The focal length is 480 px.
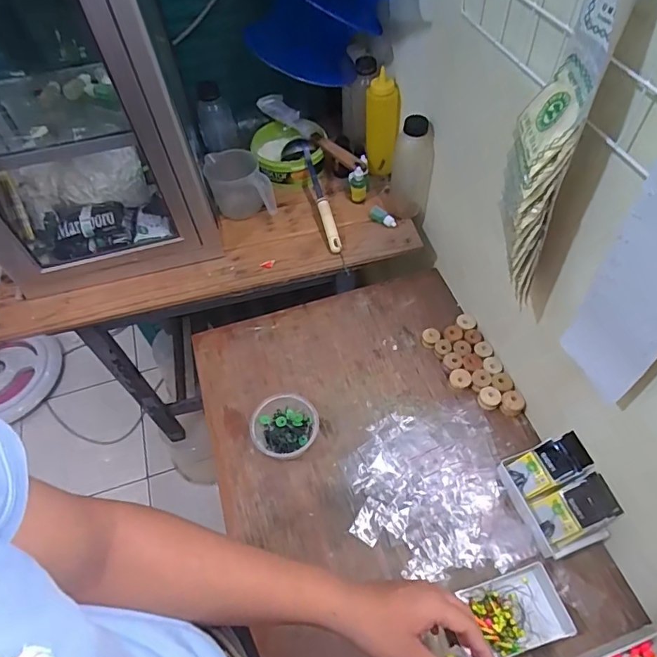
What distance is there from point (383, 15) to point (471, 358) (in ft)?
2.232

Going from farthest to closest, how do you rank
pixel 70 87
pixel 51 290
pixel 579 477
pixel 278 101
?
1. pixel 278 101
2. pixel 51 290
3. pixel 70 87
4. pixel 579 477

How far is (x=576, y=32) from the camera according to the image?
1.461 feet

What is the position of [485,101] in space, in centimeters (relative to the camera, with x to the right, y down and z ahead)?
(24.2, -34.9, 73.3)

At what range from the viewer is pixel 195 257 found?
877 mm

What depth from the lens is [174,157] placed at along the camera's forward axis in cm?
77.5

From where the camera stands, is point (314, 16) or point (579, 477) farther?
point (314, 16)

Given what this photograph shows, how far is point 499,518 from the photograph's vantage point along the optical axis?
0.678 m

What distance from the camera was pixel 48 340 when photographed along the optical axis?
1.720 metres

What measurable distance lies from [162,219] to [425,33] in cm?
54.6

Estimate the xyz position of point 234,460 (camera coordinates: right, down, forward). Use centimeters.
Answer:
(-14.7, 20.6, 75.2)

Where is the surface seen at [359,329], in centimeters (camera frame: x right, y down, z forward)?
(5.8, 0.2, 88.6)

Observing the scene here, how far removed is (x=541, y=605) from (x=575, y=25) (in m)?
0.668

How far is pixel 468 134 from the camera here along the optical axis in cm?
79.1

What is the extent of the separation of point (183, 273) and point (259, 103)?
42.2 centimetres

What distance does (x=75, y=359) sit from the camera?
168.4 cm

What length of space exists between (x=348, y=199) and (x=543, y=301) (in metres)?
0.464

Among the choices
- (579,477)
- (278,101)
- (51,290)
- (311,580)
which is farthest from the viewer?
(278,101)

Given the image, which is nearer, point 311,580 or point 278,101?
point 311,580

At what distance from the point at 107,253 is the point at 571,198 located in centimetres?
71.8

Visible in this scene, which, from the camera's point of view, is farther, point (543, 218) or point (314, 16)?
point (314, 16)

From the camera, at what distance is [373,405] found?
0.796 m

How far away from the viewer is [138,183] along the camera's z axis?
85.3 cm
